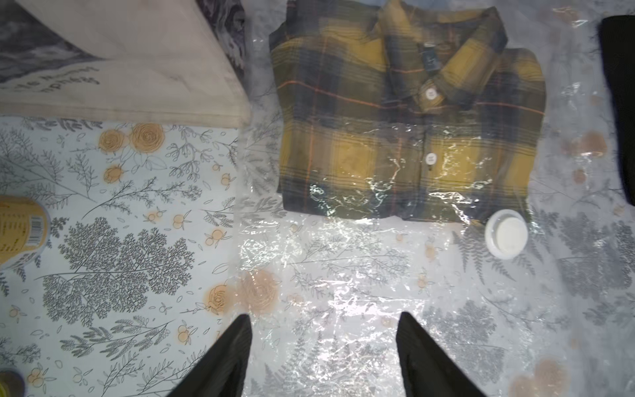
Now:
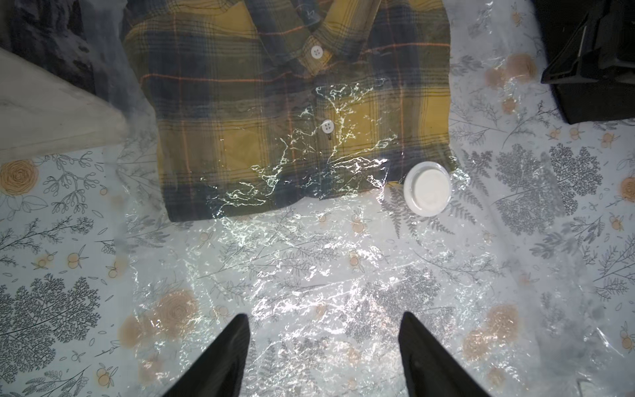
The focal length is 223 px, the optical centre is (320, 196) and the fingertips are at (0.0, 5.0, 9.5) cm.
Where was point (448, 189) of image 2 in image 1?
[525, 239]
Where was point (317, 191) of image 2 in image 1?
[413, 213]
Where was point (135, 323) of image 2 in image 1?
[220, 291]
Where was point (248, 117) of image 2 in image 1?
[370, 136]
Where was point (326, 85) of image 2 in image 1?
[436, 124]
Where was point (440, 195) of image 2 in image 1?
[518, 242]
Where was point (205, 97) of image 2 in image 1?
[334, 110]
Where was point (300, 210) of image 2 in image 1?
[382, 225]
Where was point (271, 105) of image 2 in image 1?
[387, 129]
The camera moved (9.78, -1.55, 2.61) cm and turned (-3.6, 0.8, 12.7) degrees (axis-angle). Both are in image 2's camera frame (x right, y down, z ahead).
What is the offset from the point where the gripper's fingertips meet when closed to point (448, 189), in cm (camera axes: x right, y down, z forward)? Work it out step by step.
Match in image 1: (525, 239)
Lens distortion: small
With the camera's turn undone = (525, 239) rotated by (3.6, -0.8, -12.7) degrees = (521, 179)
Parallax in x = 521 − 448 = 73 px
Pixels from centre = 521 − 320 = 201 px
Depth = (focal length × move right − pixels from centre × move ahead) ÷ parallax = (223 × 9.78 − 201 × 2.61) ÷ 73 = (2180.94 − 524.61) ÷ 73 = 1656.33 ÷ 73 = 22.7 cm
Right of the camera = (x − centre x) × depth ÷ focal length = (448 − 320) × 22.7 ÷ 223 = 13.0 cm
Down from the camera = (y − centre y) × depth ÷ focal length = (189 − 196) × 22.7 ÷ 223 = -0.7 cm
From the fingertips = (right, down, depth) − fingertips = (13.0, -0.7, 22.7) − (0.0, 5.0, 9.5) = (13.0, -5.7, 13.2) cm
If I closed now, would that point be between the fingertips? no
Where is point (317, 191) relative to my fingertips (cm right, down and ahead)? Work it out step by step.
Match in image 1: (413, 213)
Lens distortion: small
With the camera's turn undone = (413, 213) rotated by (3.6, -0.8, -12.7) degrees = (409, 179)
Parallax in x = 409 − 317 = 92 px
Pixels from centre = 409 − 320 = 89 px
Depth = (focal length × move right − pixels from centre × move ahead) ÷ parallax = (223 × 9.78 − 89 × 2.61) ÷ 92 = (2180.94 − 232.29) ÷ 92 = 1948.65 ÷ 92 = 21.2 cm
Right of the camera = (x − centre x) × depth ÷ focal length = (317 − 320) × 21.2 ÷ 223 = -0.3 cm
Down from the camera = (y − centre y) × depth ÷ focal length = (191 − 196) × 21.2 ÷ 223 = -0.5 cm
From the fingertips = (right, down, depth) − fingertips = (-0.3, -0.5, 21.2) − (0.0, 5.0, 9.5) = (-0.3, -5.5, 11.7) cm
If I closed now, would that point be between the fingertips? no
